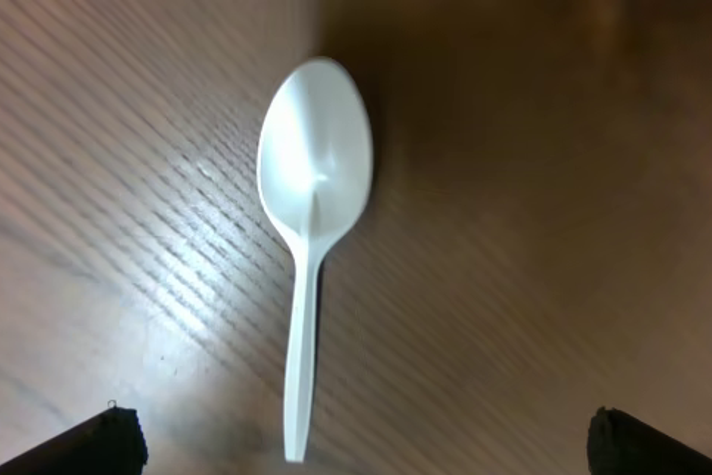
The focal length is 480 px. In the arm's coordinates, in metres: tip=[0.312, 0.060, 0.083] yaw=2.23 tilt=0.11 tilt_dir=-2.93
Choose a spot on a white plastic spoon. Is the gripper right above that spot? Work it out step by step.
White plastic spoon: pixel (314, 149)
Spot straight below the gripper: (345, 268)
Offset right in the picture ≈ -0.010 m
Offset up in the picture ≈ 0.046 m
Picture right, in the arm's axes = (cos(yaw), sin(yaw)) = (cos(2.23), sin(2.23)) = (-0.612, 0.790)
Picture up, in the arm's axes = (-sin(yaw), cos(yaw)) = (-0.790, -0.612)
Move = offset right × picture right + offset up × picture up = -0.010 × (-0.612, 0.790) + 0.046 × (-0.790, -0.612) = (-0.030, -0.036) m
Goal = tip + move = (0.312, 0.060) + (-0.030, -0.036) = (0.282, 0.024) m
Length of the move = √((-0.030)² + (-0.036)²) = 0.047 m
Lined up (within 0.02 m)? 0.047 ≥ 0.02, so no
